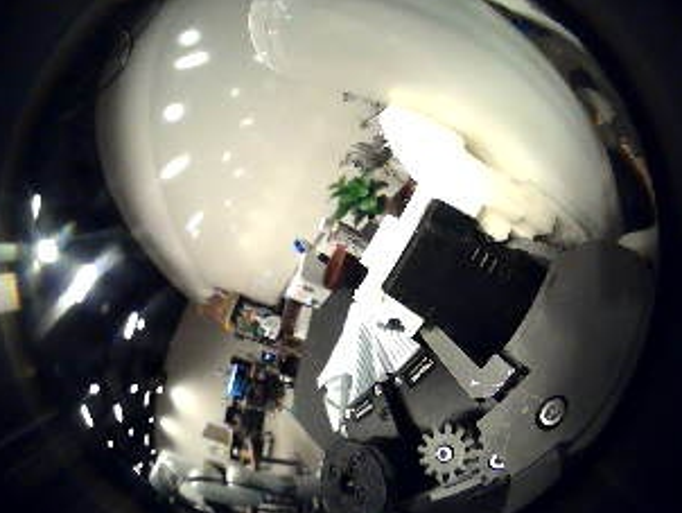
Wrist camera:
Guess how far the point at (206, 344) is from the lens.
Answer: I'd estimate 4586 millimetres.
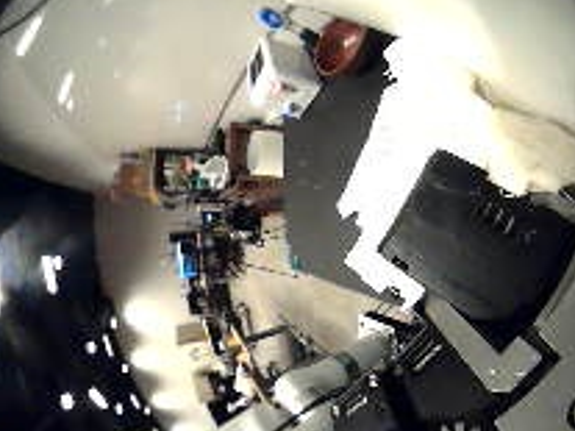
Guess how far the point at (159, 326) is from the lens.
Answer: I'd estimate 5432 millimetres.
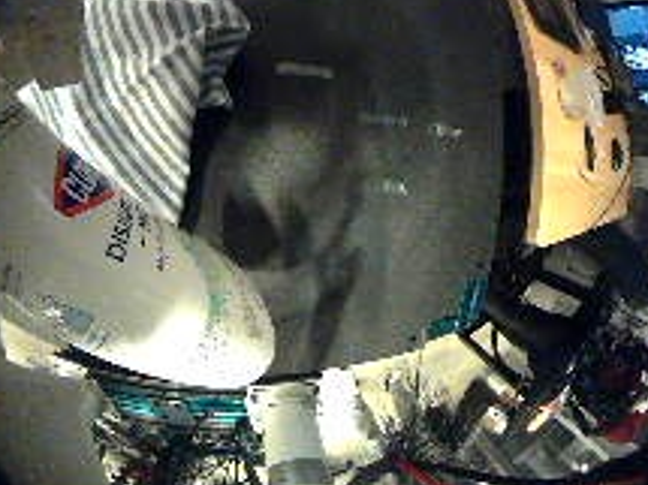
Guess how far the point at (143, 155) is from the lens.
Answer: I'd estimate 128 millimetres.
